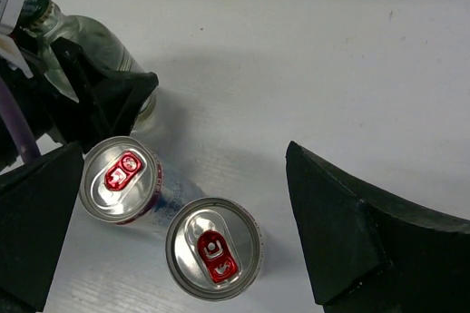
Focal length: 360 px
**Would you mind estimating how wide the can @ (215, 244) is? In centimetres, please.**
5.1

